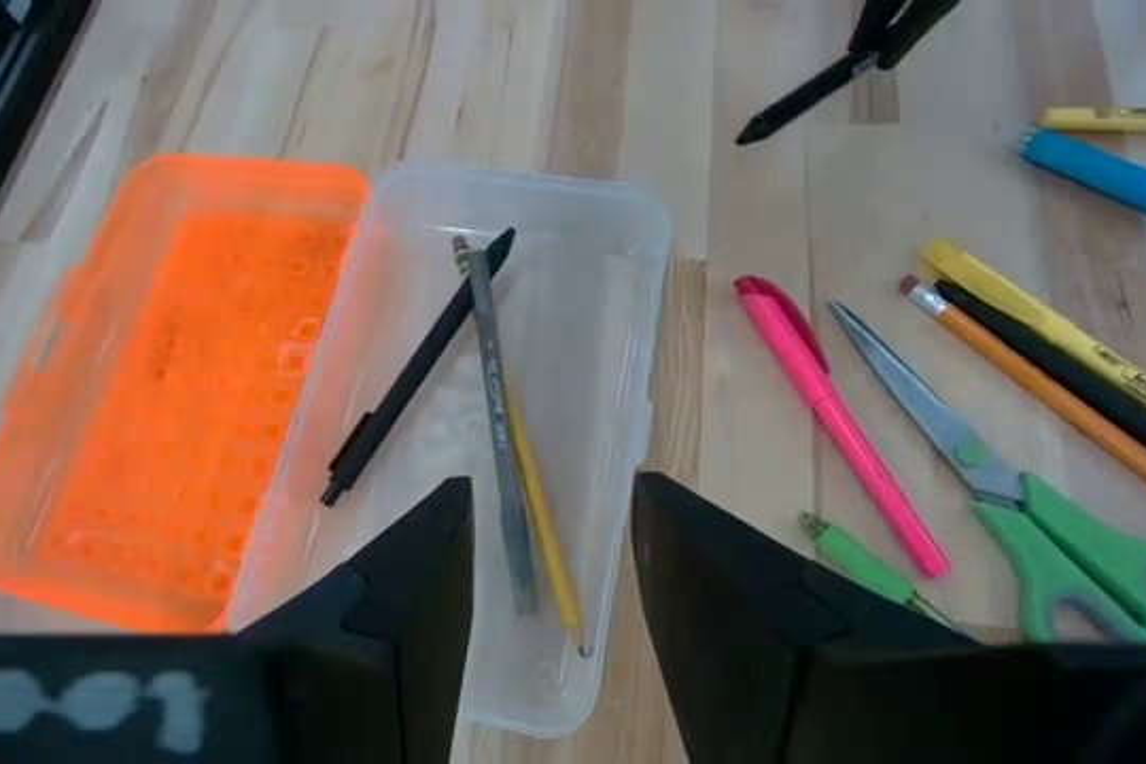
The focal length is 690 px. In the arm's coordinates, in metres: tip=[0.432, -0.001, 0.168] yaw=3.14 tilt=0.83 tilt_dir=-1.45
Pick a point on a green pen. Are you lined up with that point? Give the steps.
Green pen: at (843, 548)
Where the gripper would land if lowered straight down: (586, 638)
Gap right in the picture ≈ 0.095 m
Gap up in the picture ≈ 0.029 m
Picture right, in the arm's axes = (cos(yaw), sin(yaw)) = (cos(3.14), sin(3.14)) = (-1.000, 0.002)
Picture up, in the arm's axes = (-sin(yaw), cos(yaw)) = (-0.002, -1.000)
Move = gap right * picture right + gap up * picture up = 0.095 * (-1.000, 0.002) + 0.029 * (-0.002, -1.000) = (-0.095, -0.029) m
New position = tip + move = (0.432, -0.001) + (-0.095, -0.029) = (0.337, -0.030) m
Distance to move = sqrt((-0.095)^2 + (-0.029)^2) = 0.099 m
Lined up (within 0.02 m)? 0.099 >= 0.02, so no
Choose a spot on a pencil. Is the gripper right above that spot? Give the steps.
Pencil: at (1113, 438)
Where the gripper would land if lowered straight down: (586, 638)
Gap right in the picture ≈ 0.199 m
Gap up in the picture ≈ 0.065 m
Picture right, in the arm's axes = (cos(yaw), sin(yaw)) = (cos(3.14), sin(3.14)) = (-1.000, 0.002)
Picture up, in the arm's axes = (-sin(yaw), cos(yaw)) = (-0.002, -1.000)
Move = gap right * picture right + gap up * picture up = 0.199 * (-1.000, 0.002) + 0.065 * (-0.002, -1.000) = (-0.199, -0.065) m
New position = tip + move = (0.432, -0.001) + (-0.199, -0.065) = (0.233, -0.066) m
Distance to move = sqrt((-0.199)^2 + (-0.065)^2) = 0.209 m
Lined up (within 0.02 m)? 0.209 >= 0.02, so no
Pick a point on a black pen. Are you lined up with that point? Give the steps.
Black pen: at (376, 423)
Where the gripper would land if lowered straight down: (586, 638)
Gap right in the picture ≈ -0.081 m
Gap up in the picture ≈ 0.085 m
Picture right, in the arm's axes = (cos(yaw), sin(yaw)) = (cos(3.14), sin(3.14)) = (-1.000, 0.002)
Picture up, in the arm's axes = (-sin(yaw), cos(yaw)) = (-0.002, -1.000)
Move = gap right * picture right + gap up * picture up = -0.081 * (-1.000, 0.002) + 0.085 * (-0.002, -1.000) = (0.081, -0.085) m
New position = tip + move = (0.432, -0.001) + (0.081, -0.085) = (0.513, -0.086) m
Distance to move = sqrt(0.081^2 + (-0.085)^2) = 0.117 m
Lined up (within 0.02 m)? 0.117 >= 0.02, so no
